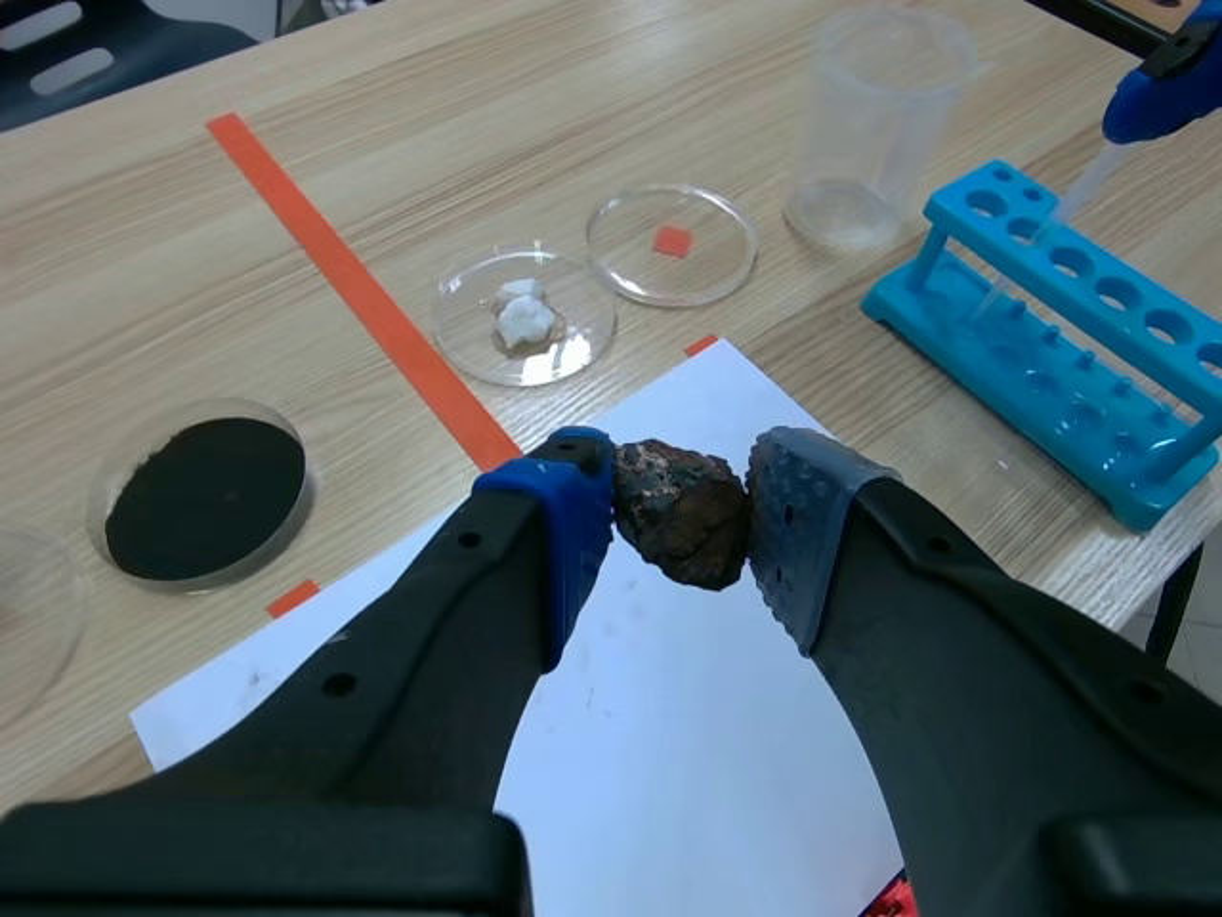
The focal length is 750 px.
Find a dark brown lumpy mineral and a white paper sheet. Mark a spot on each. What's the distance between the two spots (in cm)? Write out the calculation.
Dark brown lumpy mineral: at (686, 509), depth: about 13.6 cm
White paper sheet: at (688, 767), depth: about 26.5 cm
Offset across the image: about 9.9 cm
Depth offset = 26.5 - 13.6 = 12.9 cm
Distance = sqrt(offset across the image^2 + depth offset^2) = sqrt(9.9^2 + 12.9^2) = 16.3 cm
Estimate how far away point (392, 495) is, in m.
0.321
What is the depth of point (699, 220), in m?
0.420
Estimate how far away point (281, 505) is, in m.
0.312
